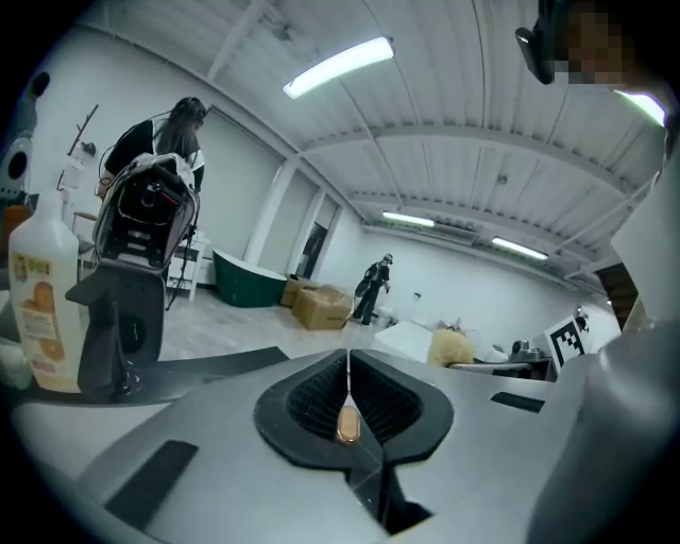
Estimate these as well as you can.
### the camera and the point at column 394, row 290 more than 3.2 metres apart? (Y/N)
Y

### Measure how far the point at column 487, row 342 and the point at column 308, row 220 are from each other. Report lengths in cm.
It comes to 520.8 centimetres.

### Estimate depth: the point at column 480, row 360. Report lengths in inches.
The depth is 116.0 inches.

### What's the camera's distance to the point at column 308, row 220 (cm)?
I'd estimate 342.9 centimetres.

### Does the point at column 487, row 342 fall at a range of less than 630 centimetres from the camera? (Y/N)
Y

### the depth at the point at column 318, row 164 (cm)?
Approximately 286.8 centimetres.

